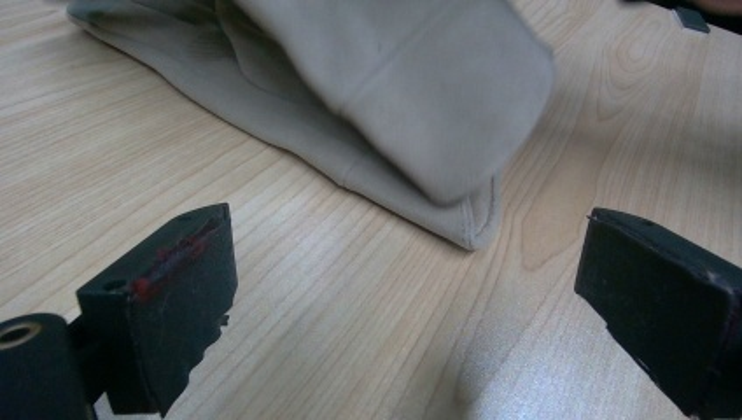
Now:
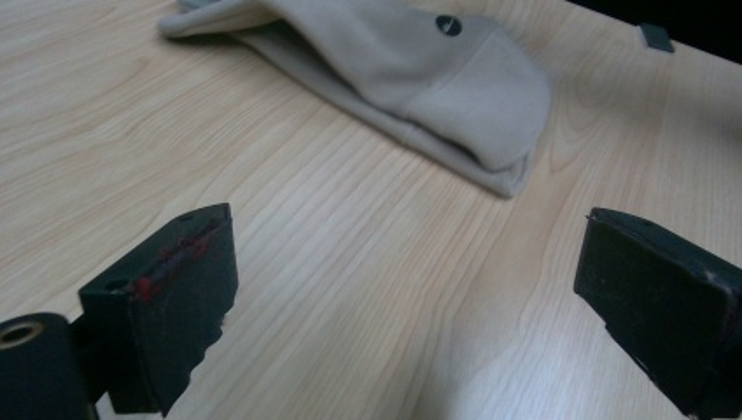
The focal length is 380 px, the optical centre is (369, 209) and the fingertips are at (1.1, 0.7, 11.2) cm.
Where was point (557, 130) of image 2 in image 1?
[602, 86]
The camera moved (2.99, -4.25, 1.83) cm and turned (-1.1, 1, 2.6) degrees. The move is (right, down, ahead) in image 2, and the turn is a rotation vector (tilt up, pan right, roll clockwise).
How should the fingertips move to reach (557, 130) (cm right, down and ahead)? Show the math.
In image 1: (602, 86)
Lens distortion: small
Without the rotation = (602, 86) rotated by (1.1, -1, -2.6) degrees = (589, 69)
Shift in y = 69 - 130 = -61 px
Pixels from centre = 69 - 209 = -140 px
Depth = (focal length * move down - pixels from centre * move ahead) / shift = (380 * (-4.25) - (-140) * 1.83) / (-61) = (-1615 - (-256.2)) / (-61) = -1358.8 / (-61) = 22.3 cm
Right of the camera = (x - centre x) * depth / focal length = (557 - 369) * 22.3 / 380 = 11.0 cm
Down from the camera = (y - centre y) * depth / focal length = (130 - 209) * 22.3 / 380 = -4.6 cm
Offset = (right, down, depth) - fingertips = (11.0, -4.6, 22.3) - (1.1, 0.7, 11.2) = (9.9, -5.3, 11.1) cm
If I closed now, would that point be between the fingertips? no
